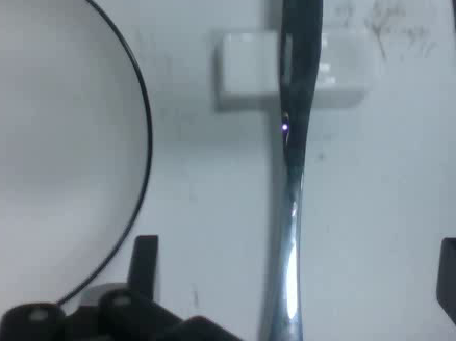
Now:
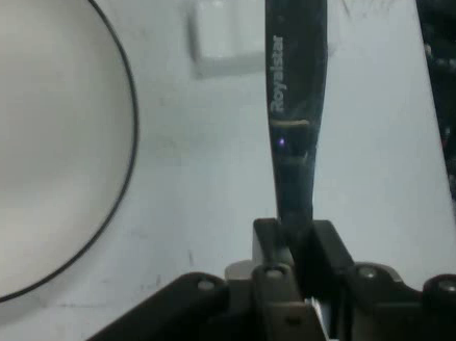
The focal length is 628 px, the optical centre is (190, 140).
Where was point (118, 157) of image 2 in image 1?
[130, 190]
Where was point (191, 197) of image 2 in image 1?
[203, 237]
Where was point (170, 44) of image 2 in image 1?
[193, 75]
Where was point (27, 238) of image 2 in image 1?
[29, 268]
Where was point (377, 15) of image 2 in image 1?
[415, 59]
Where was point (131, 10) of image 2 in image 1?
[155, 37]
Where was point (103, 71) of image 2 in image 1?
[121, 99]
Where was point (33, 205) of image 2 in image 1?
[39, 233]
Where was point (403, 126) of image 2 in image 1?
[434, 180]
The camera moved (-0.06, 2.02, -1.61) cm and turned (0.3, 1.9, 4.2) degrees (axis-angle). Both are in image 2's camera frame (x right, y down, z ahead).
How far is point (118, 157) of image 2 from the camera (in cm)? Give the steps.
Match in image 1: (130, 190)
Lens distortion: small
Without the rotation = (130, 190) rotated by (-0.3, -1.9, -4.2) degrees = (113, 199)
Shift in y = 199 − 157 = 42 px
Pixels from centre = 199 − 140 = 59 px
Depth = (focal length × move down − pixels from centre × move ahead) / shift = (628 × 2.02 − 59 × (-1.61)) / 42 = (1268.56 − (-94.99)) / 42 = 1363.55 / 42 = 32.5 cm
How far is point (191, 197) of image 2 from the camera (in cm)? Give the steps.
Match in image 1: (203, 237)
Lens distortion: small
Without the rotation = (203, 237) rotated by (-0.3, -1.9, -4.2) degrees = (189, 240)
Shift in y = 240 − 197 = 43 px
Pixels from centre = 240 − 140 = 100 px
Depth = (focal length × move down − pixels from centre × move ahead) / shift = (628 × 2.02 − 100 × (-1.61)) / 43 = (1268.56 − (-161)) / 43 = 1429.56 / 43 = 33.2 cm
